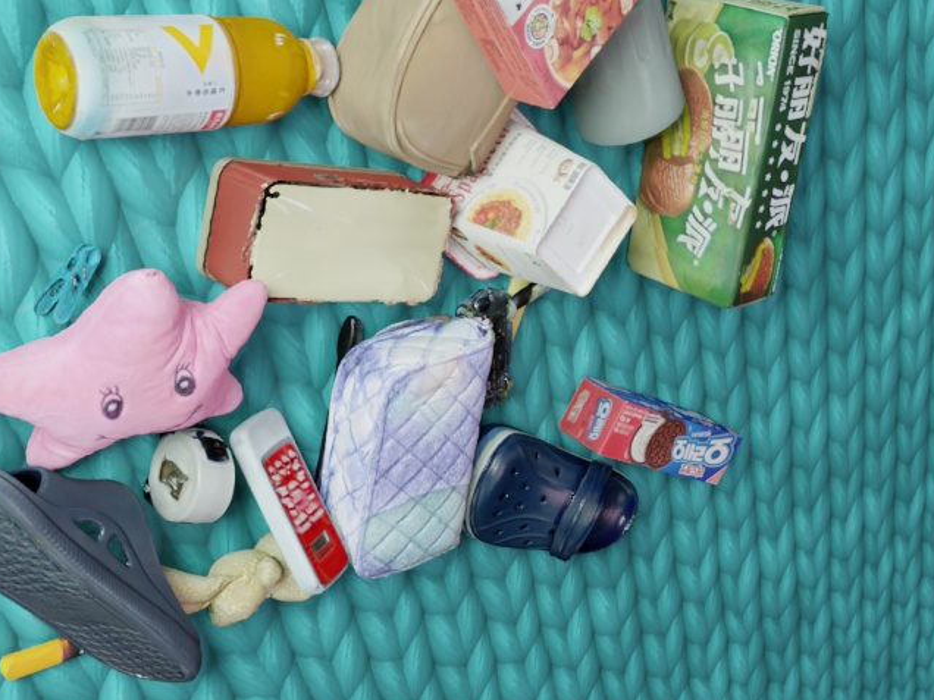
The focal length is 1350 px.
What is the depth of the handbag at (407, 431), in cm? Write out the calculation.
Edges: (423, 317), (383, 577)
True size across the line of sight ~ 20.3 cm
Apparent size = sqrt((423 - 383)**2 + (577 - 317)**2) = 263 px
Depth = focal length * true size / apparent size = 1350 * 20.3 / 263 = 104.2 cm
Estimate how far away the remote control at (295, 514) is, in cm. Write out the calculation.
Edges: (250, 417), (329, 585)
True size across the line of sight ~ 13.6 cm
Apparent size = sqrt((329 - 250)**2 + (585 - 417)**2) = 186 px
Depth = focal length * true size / apparent size = 1350 * 13.6 / 186 = 98.7 cm
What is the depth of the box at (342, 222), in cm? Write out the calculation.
Edges: (203, 224), (445, 245)
True size across the line of sight ~ 16.5 cm
Apparent size = sqrt((445 - 203)**2 + (245 - 224)**2) = 243 px
Depth = focal length * true size / apparent size = 1350 * 16.5 / 243 = 91.7 cm
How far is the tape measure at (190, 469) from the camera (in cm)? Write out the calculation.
Edges: (190, 428), (190, 524)
True size across the line of sight ~ 6.6 cm
Apparent size = 524 - 428 = 96 px
Depth = focal length * true size / apparent size = 1350 * 6.6 / 96 = 92.8 cm
